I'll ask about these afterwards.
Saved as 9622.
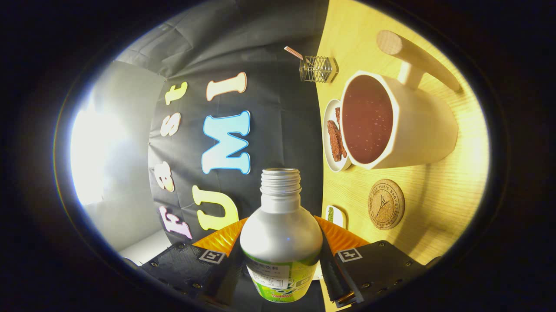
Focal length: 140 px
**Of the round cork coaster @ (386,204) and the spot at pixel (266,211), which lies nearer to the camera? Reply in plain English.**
Going with the spot at pixel (266,211).

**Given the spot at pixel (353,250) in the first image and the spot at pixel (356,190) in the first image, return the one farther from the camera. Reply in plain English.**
The spot at pixel (356,190) in the first image is the more distant one.

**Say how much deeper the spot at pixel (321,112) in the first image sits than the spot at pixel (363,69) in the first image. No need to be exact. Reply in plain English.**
40 centimeters.

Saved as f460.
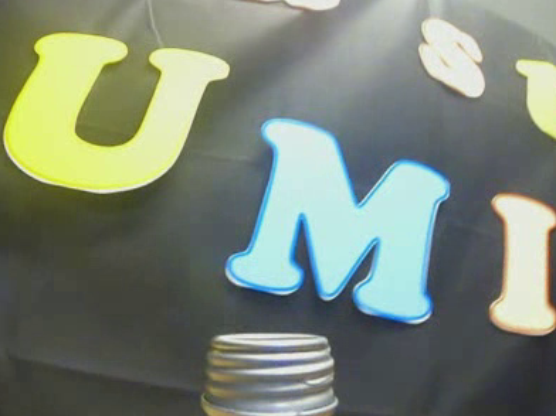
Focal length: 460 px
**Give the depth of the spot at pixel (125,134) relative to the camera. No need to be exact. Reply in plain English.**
Approximately 64 centimeters.

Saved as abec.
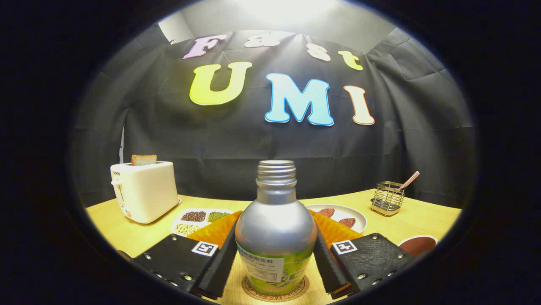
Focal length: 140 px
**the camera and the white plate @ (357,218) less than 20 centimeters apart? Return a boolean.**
false

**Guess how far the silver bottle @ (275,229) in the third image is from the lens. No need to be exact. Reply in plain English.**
The depth is 8 centimeters.

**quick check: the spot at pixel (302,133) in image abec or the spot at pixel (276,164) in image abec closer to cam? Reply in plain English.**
Going with the spot at pixel (276,164) in image abec.

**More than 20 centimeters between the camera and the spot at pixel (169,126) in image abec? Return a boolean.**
true

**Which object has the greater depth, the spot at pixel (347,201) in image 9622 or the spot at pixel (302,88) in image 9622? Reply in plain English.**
The spot at pixel (302,88) in image 9622 is deeper.

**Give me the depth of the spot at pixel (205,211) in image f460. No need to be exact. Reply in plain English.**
Close to 63 centimeters.

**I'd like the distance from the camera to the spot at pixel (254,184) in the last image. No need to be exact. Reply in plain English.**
Looks like 53 centimeters.

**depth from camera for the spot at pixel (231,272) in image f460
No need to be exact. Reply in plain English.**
It's 61 centimeters away.

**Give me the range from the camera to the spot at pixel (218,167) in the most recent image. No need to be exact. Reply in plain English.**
I'd estimate 52 centimeters.

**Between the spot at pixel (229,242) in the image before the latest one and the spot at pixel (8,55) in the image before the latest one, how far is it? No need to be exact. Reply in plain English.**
Somewhere around 51 centimeters.

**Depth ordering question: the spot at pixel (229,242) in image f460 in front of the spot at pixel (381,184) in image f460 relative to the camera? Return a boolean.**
true

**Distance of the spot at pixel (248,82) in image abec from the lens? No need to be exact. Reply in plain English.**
It's roughly 53 centimeters from the lens.

